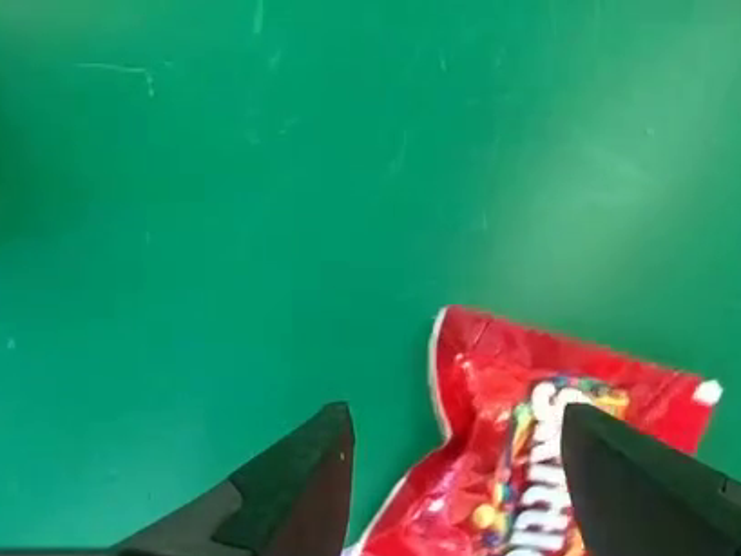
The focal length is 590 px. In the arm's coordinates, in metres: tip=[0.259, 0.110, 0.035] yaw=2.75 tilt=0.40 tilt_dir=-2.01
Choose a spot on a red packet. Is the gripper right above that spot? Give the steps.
Red packet: at (477, 508)
Where the gripper would land: (452, 418)
Offset right in the image ~ 0.007 m
Offset up in the image ~ -0.021 m
Image right, in the arm's axes = (cos(yaw), sin(yaw)) = (cos(2.75), sin(2.75)) = (-0.924, 0.382)
Image up, in the arm's axes = (-sin(yaw), cos(yaw)) = (-0.382, -0.924)
Move = offset right * image right + offset up * image up = 0.007 * (-0.924, 0.382) + (-0.021) * (-0.382, -0.924) = (0.002, 0.022) m
Goal = tip + move = (0.259, 0.110) + (0.002, 0.022) = (0.261, 0.132) m
Length of the move = sqrt(0.002**2 + 0.022**2) = 0.022 m
Lined up (within 0.02 m)? 0.022 >= 0.02, so no
